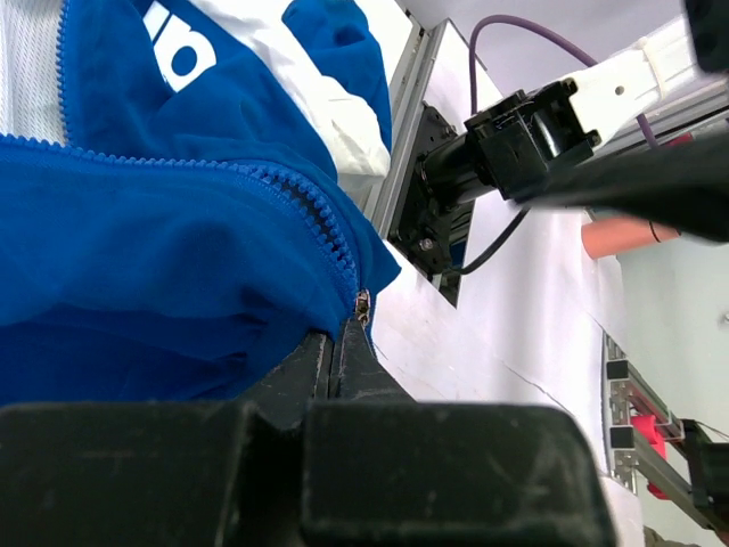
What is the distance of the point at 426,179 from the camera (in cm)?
43.9

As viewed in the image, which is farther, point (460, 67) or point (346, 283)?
point (460, 67)

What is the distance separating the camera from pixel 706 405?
181.2cm

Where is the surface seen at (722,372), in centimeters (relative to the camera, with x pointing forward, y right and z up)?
(183.7, 152.4, -39.0)

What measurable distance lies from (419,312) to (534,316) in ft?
0.81

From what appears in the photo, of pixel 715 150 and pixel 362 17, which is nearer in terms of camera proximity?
pixel 715 150

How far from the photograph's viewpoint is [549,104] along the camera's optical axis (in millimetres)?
337

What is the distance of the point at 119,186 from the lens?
12.8cm

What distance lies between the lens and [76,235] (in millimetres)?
126

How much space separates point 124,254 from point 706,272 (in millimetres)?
2607

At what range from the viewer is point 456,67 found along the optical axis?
589mm

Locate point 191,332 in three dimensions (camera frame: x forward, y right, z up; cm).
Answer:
(15.0, -5.5, -1.8)

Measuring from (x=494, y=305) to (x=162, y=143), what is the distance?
1.325ft

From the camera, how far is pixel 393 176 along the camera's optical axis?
1.404 feet

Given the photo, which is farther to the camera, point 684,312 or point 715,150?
point 684,312

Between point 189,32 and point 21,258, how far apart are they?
0.17 meters

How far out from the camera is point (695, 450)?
77.8 cm
